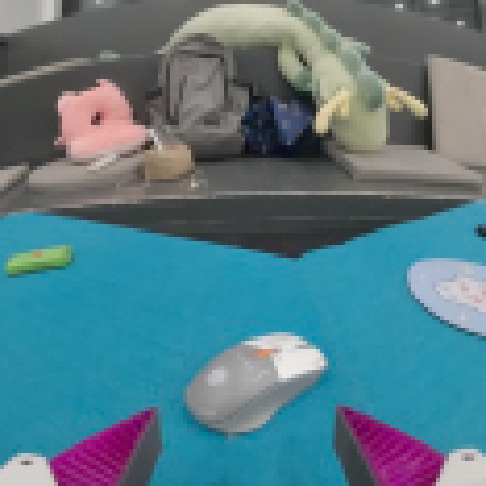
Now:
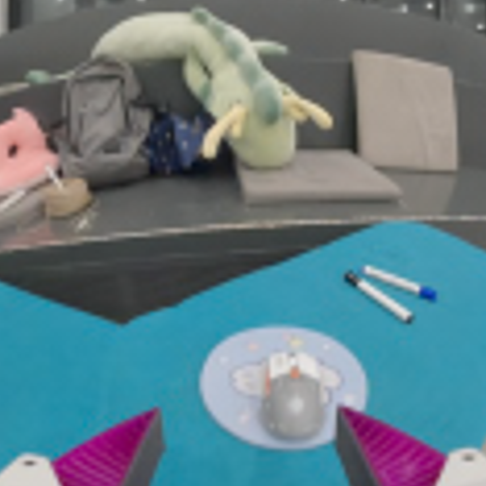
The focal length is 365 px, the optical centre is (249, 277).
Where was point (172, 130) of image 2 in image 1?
[271, 110]
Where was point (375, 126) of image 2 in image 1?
[448, 125]
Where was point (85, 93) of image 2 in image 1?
[184, 67]
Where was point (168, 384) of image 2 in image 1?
[381, 296]
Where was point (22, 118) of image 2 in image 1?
[107, 88]
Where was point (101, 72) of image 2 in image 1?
[200, 49]
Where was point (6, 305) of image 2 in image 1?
[140, 241]
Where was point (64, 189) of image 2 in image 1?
[168, 152]
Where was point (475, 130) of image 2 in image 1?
out of view
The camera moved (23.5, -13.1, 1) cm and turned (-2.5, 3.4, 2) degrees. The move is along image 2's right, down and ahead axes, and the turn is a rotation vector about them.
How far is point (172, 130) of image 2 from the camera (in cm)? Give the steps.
Same point in image 1: (271, 110)
Lens distortion: too large to triangulate
Depth ≈ 108.8 cm
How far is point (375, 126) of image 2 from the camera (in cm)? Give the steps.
Same point in image 1: (448, 125)
Lens distortion: too large to triangulate
Depth ≈ 121.2 cm
